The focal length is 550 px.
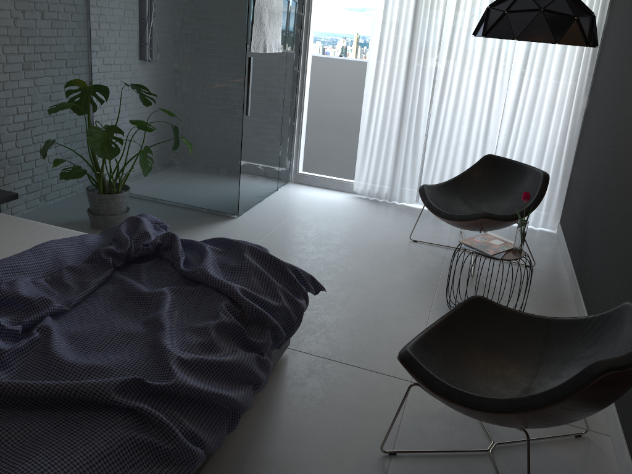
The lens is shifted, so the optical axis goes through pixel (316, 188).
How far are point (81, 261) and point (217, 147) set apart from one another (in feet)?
7.05

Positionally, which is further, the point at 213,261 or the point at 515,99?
the point at 515,99

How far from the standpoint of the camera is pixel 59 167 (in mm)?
4366

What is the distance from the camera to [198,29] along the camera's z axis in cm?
410

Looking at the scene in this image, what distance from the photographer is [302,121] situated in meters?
5.31

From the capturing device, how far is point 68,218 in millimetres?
4080

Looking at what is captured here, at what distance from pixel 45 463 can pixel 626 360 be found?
1.61 meters

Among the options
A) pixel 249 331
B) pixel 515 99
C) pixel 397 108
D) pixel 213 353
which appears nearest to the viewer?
pixel 213 353

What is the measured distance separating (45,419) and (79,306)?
0.62 metres

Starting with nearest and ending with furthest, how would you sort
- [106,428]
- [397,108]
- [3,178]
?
[106,428]
[3,178]
[397,108]

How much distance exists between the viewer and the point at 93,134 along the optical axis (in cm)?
336

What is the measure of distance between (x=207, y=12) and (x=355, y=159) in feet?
6.58

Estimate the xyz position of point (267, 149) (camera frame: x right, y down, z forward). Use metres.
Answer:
(-0.42, -0.34, 4.76)

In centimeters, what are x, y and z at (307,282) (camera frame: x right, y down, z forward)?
(-4, 41, 235)

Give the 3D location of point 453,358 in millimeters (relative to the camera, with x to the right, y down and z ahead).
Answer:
(563, 697, 2235)

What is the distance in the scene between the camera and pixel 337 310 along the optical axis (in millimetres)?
3129

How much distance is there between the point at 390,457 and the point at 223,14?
315 cm

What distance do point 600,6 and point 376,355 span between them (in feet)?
10.8

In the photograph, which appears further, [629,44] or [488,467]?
[629,44]

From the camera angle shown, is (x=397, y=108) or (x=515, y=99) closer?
(x=515, y=99)

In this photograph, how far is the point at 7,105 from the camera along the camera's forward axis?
12.4ft

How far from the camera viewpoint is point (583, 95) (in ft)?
14.5

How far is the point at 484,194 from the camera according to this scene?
4241mm
